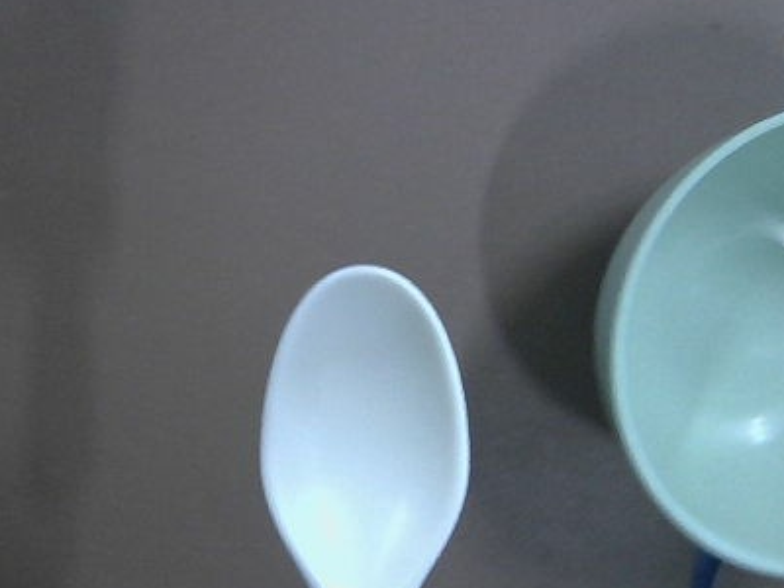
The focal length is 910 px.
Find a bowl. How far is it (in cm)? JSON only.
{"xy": [759, 306], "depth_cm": 30.8}
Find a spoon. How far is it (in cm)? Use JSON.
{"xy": [363, 422], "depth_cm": 16.2}
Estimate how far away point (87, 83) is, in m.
0.29
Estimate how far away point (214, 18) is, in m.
0.29
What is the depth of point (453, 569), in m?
0.31
